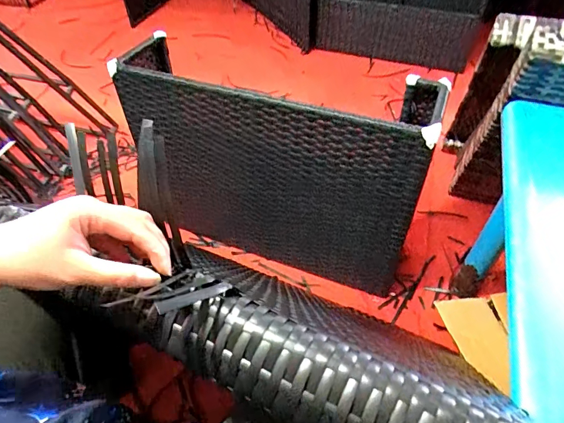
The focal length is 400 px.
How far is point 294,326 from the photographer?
0.32 m

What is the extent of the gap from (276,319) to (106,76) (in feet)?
5.53

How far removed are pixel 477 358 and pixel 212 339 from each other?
771mm

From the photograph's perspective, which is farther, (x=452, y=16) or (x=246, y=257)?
(x=452, y=16)

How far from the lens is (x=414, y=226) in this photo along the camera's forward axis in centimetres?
120.6

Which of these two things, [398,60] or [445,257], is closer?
[445,257]

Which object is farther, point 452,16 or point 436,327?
point 452,16

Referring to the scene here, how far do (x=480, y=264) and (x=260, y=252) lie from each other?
22.22 inches

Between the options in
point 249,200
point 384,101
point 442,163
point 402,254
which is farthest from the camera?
point 384,101

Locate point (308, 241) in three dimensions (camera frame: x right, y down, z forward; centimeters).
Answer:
(6.8, 7.8, 104.4)

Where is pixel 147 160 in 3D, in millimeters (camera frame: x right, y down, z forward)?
(-376, -142, 1127)

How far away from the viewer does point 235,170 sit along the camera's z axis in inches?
39.45

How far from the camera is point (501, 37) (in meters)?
0.76

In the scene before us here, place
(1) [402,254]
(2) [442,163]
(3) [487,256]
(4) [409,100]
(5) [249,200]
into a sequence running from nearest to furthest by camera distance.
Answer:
(4) [409,100]
(3) [487,256]
(5) [249,200]
(1) [402,254]
(2) [442,163]

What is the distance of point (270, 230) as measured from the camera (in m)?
1.09

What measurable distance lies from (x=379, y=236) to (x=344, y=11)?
1176 millimetres

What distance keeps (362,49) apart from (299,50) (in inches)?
11.50

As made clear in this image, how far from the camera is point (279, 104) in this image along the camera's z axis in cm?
75.8

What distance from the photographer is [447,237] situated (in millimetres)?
1177

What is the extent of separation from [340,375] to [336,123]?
1.694 feet

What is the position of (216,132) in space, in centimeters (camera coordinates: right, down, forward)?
(-14.8, -17.8, 90.8)

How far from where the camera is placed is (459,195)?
4.132 ft

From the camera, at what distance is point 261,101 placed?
773 mm
